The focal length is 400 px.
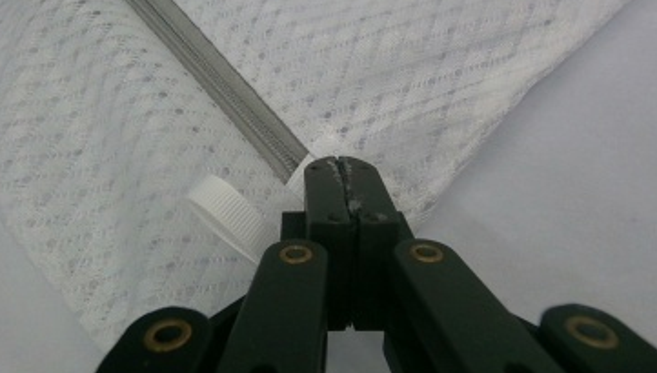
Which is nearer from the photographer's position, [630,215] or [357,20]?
[630,215]

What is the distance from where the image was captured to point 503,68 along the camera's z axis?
0.387ft

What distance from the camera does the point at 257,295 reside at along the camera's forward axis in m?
0.060

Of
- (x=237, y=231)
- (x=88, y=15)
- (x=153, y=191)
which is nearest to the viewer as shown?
(x=237, y=231)

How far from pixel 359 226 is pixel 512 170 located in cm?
5.6

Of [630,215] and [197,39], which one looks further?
[197,39]

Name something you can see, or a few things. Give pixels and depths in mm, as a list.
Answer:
- zipper (202, 66): 126 mm

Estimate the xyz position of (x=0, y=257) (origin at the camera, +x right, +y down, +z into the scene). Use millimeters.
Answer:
(-101, 22, 117)

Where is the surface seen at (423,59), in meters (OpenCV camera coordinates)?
(0.029, -0.039, 0.121)

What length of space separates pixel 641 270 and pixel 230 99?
11.9 centimetres

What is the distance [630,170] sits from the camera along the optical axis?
0.350 feet

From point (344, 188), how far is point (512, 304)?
51 millimetres

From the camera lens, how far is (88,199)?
0.117 m

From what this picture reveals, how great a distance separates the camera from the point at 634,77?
0.378 feet

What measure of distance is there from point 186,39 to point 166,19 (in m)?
0.013

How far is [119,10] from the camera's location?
0.446 ft

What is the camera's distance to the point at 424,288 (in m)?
0.062

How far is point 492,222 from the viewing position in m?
0.104
